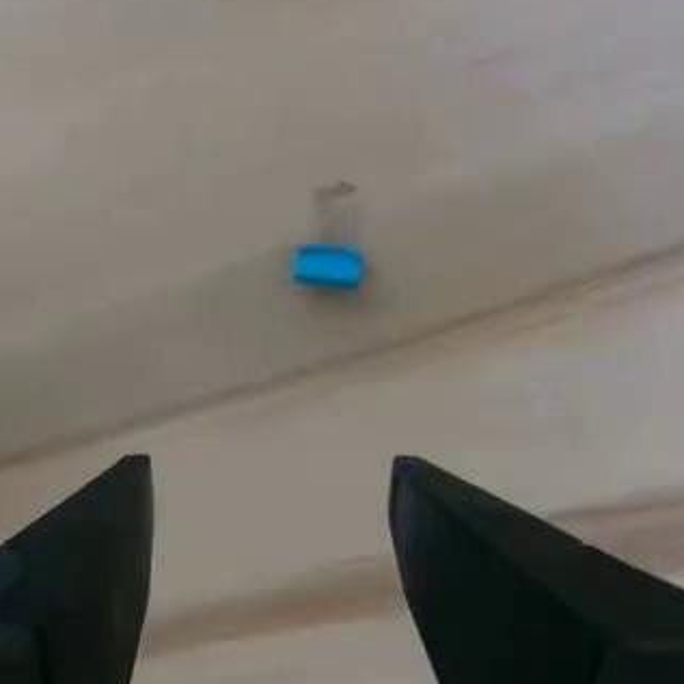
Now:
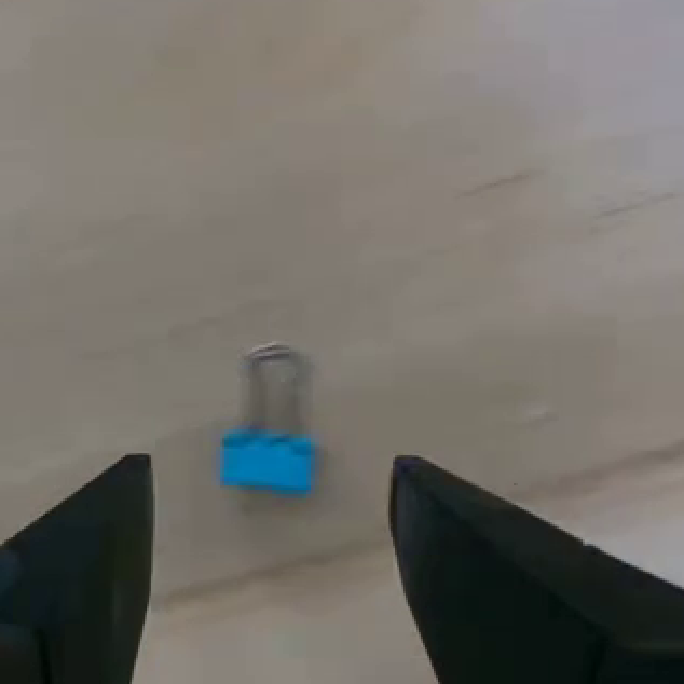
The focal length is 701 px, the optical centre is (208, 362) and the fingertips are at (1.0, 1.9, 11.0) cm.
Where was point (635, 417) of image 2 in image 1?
[620, 229]
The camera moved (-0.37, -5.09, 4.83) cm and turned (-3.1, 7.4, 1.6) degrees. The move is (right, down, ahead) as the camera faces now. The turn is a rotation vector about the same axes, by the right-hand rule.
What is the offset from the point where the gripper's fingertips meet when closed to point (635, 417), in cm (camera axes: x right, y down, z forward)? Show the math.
In image 1: (620, 229)
Lens distortion: small
With the camera's turn undone = (620, 229) rotated by (3.1, -7.4, -1.6) degrees = (506, 189)
Shift in y = 189 − 417 = -228 px
Pixels from centre = 189 − 362 = -173 px
Depth = (focal length × move down − pixels from centre × move ahead) / shift = (701 × (-5.09) − (-173) × 4.83) / (-228) = (-3568.09 − (-835.59)) / (-228) = -2732.5 / (-228) = 12.0 cm
Right of the camera = (x − centre x) × depth / focal length = (635 − 208) × 12.0 / 701 = 7.3 cm
Down from the camera = (y − centre y) × depth / focal length = (417 − 362) × 12.0 / 701 = 0.9 cm
From the fingertips = (right, down, depth) − fingertips = (7.3, 0.9, 12.0) − (1.0, 1.9, 11.0) = (6.3, -1.0, 1.0) cm
Between the fingers? no
